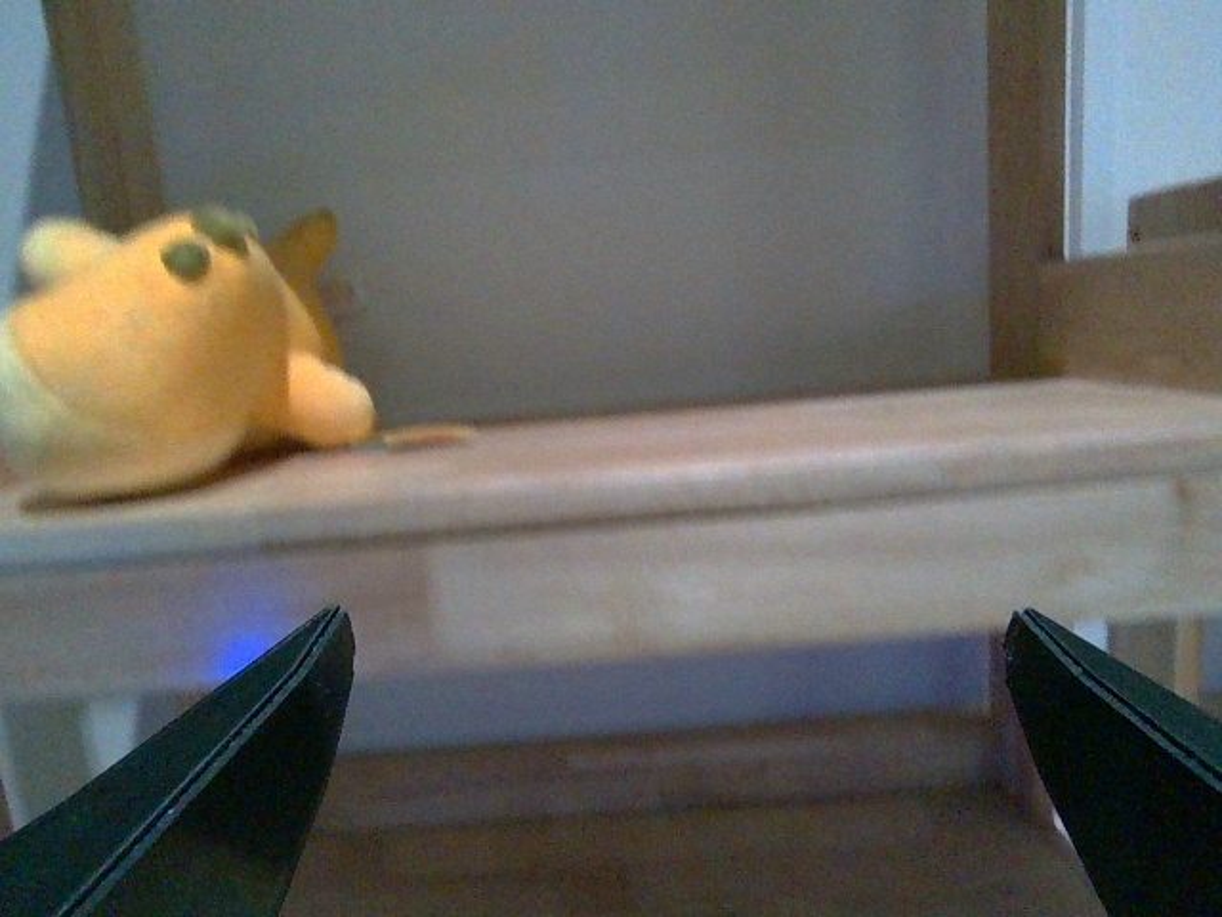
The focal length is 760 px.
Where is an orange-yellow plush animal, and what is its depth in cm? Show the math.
Pixel: (167, 348)
Endpoints: (169, 216), (192, 479)
Apparent size = sqrt((192 - 169)**2 + (479 - 216)**2) = 264 px
True size ~ 10.6 cm
Distance from the camera = focal length * true size / apparent size = 760 * 10.6 / 264 = 30.5 cm
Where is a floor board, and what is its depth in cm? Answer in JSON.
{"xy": [854, 851], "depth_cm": 56.5}
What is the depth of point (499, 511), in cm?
28.0
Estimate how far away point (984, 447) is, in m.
0.286
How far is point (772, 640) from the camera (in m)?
0.291
